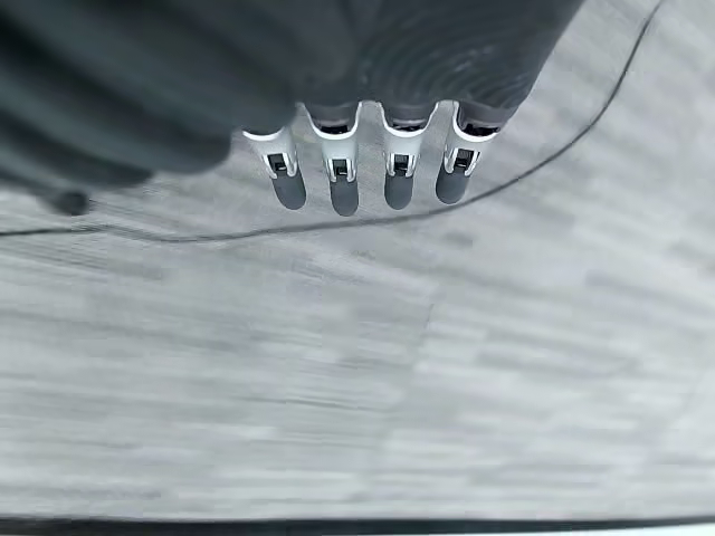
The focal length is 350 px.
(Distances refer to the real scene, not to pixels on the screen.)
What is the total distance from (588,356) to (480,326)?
35.1 centimetres

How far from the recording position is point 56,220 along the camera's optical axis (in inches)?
21.92

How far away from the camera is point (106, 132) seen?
0.067 meters

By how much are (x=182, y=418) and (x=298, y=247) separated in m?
0.431

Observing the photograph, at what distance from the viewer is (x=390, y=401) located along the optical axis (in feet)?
2.730

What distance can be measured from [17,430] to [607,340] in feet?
4.366

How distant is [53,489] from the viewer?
719mm

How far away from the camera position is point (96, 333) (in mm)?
634

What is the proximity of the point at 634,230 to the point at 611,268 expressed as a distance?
0.095 m

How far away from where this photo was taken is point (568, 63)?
2.088 ft

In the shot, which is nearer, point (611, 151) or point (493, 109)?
point (493, 109)

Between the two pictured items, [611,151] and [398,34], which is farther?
[611,151]

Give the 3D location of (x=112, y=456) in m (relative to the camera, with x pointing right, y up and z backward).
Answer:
(-0.462, -0.353, -0.722)

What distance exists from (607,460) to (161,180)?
1416 mm

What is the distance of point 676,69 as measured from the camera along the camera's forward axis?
0.689m

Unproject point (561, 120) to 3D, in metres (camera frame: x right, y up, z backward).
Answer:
(0.426, 0.312, -0.673)

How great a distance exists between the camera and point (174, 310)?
650mm

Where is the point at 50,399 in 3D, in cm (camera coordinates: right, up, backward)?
(-53.6, -21.6, -65.7)

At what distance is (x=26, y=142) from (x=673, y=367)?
1.421 meters

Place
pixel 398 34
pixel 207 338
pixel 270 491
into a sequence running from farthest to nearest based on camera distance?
1. pixel 270 491
2. pixel 207 338
3. pixel 398 34

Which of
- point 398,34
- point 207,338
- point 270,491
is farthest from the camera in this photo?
point 270,491

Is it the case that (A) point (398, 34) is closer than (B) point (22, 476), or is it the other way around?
(A) point (398, 34)

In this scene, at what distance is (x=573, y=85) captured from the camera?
25.75 inches
